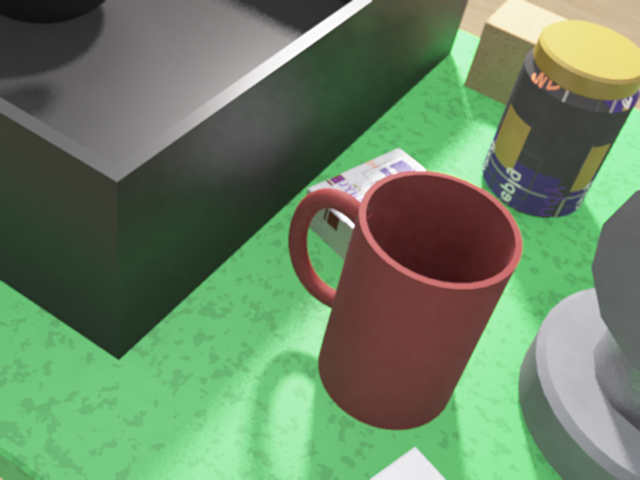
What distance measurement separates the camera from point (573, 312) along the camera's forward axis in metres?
0.43

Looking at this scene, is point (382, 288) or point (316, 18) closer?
point (382, 288)

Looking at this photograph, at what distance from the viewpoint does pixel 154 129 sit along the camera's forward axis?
1.744 feet

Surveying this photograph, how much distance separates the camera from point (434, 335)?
35.0cm

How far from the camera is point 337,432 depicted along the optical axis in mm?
398

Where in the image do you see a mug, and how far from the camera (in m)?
(397,312), 0.345 m

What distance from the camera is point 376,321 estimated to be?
0.35 m

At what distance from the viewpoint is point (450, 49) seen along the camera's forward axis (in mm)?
662

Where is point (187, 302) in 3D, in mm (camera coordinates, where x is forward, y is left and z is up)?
(439, 72, -34)

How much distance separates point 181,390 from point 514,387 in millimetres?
177

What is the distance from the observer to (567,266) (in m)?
0.51

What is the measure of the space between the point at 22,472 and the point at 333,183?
233mm

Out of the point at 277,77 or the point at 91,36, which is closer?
the point at 277,77

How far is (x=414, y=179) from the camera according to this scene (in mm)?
378

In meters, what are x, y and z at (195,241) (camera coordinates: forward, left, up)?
(0.414, 0.064, -0.001)

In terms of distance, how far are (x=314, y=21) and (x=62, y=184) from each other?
1.211 ft

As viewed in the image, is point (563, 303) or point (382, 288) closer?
point (382, 288)

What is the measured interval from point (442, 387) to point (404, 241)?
0.07 meters
